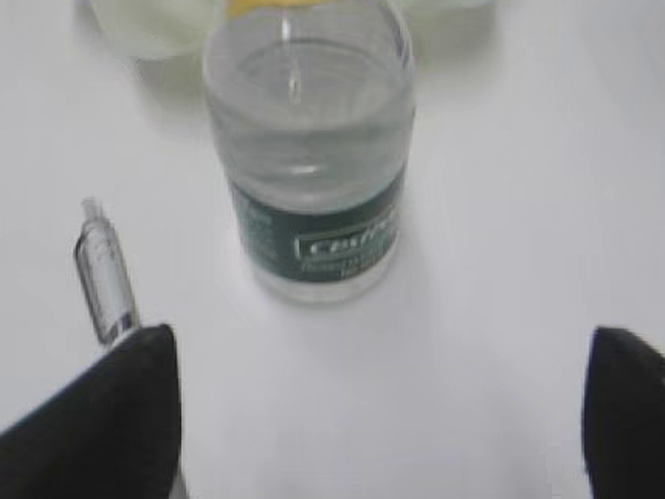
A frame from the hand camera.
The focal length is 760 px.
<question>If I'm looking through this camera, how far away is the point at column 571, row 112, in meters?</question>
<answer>0.319 meters</answer>
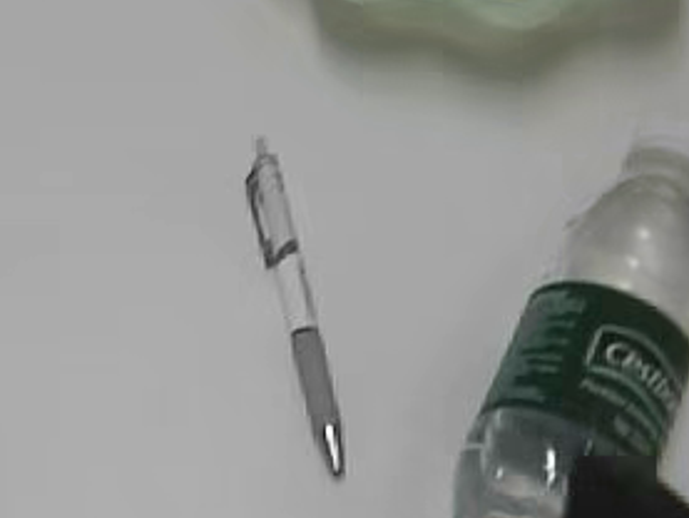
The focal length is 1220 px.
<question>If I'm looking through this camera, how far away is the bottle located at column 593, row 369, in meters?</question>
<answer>0.402 meters</answer>
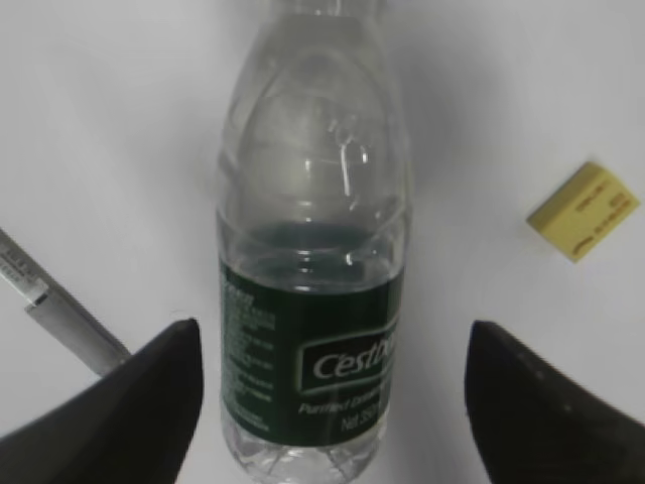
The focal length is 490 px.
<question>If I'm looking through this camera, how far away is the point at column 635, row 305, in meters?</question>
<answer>0.212 meters</answer>
